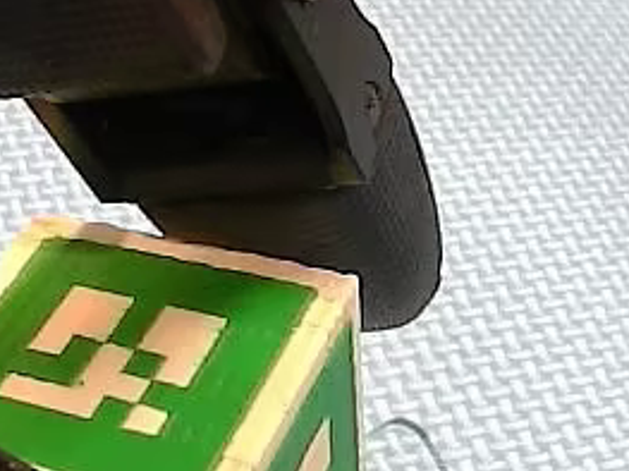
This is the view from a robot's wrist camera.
- the surface at (582, 225) z-depth: 0.29 m
- the surface at (572, 259) z distance from camera: 0.28 m
- proximity winner the surface at (625, 393) vs the surface at (613, 154): The surface at (625, 393)
- true distance the surface at (572, 259) to the surface at (613, 154): 0.04 m
